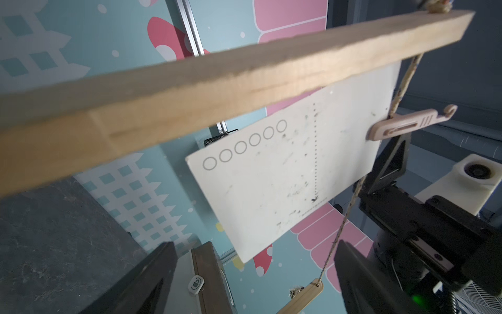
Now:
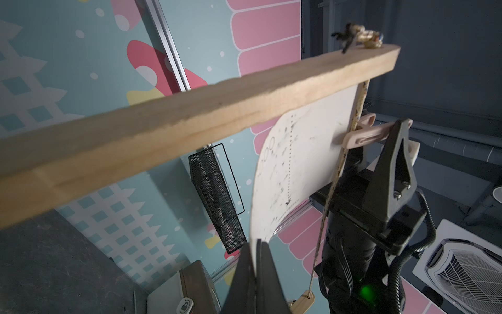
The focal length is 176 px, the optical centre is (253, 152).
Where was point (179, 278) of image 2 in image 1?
[191, 256]
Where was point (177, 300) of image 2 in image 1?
[189, 276]
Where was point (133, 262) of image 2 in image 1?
[149, 238]
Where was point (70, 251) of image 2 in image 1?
[93, 223]
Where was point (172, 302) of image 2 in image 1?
[184, 277]
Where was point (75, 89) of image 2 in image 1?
[97, 66]
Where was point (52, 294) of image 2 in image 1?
[78, 260]
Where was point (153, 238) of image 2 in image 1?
[168, 217]
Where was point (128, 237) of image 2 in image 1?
[145, 215]
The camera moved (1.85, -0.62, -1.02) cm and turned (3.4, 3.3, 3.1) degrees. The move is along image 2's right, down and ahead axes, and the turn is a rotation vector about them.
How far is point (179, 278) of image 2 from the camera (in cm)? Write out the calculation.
Match in image 1: (191, 256)
Lens distortion: small, but non-square pixels can throw off triangulation
Depth by eye ~ 68.3 cm
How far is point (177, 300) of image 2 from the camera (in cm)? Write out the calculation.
Match in image 1: (189, 276)
Lens distortion: small, but non-square pixels can throw off triangulation
Depth by eye ~ 61.7 cm
